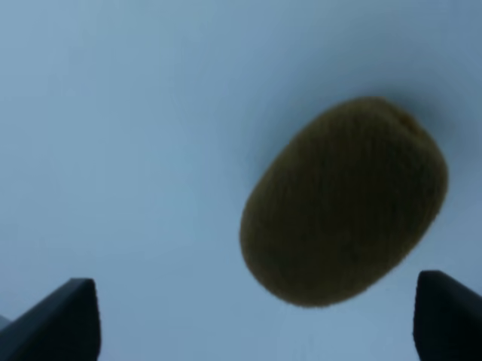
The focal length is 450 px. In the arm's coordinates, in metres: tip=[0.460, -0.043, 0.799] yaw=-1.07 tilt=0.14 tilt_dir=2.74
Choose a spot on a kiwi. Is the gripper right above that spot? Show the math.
Kiwi: pixel (345, 201)
Going straight down, the gripper lands at: (264, 229)
Gap right in the picture ≈ 0.025 m
Gap up in the picture ≈ 0.012 m
Picture right, in the arm's axes = (cos(yaw), sin(yaw)) = (cos(-1.07), sin(-1.07)) = (0.480, -0.877)
Picture up, in the arm's axes = (-sin(yaw), cos(yaw)) = (0.877, 0.480)
Move = gap right × picture right + gap up × picture up = 0.025 × (0.480, -0.877) + 0.012 × (0.877, 0.480) = (0.023, -0.016) m
New position = tip + move = (0.460, -0.043) + (0.023, -0.016) = (0.483, -0.059) m
Distance to move = √(0.023² + (-0.016)²) = 0.028 m
Lined up (within 0.02 m)? 0.028 ≥ 0.02, so no
